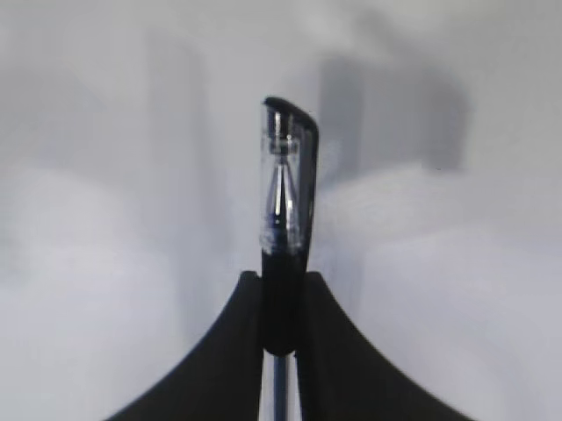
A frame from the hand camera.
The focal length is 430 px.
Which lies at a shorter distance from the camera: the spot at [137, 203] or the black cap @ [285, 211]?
the black cap @ [285, 211]
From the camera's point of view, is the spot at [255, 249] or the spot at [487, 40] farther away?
the spot at [255, 249]
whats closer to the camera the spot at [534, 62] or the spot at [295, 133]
the spot at [295, 133]
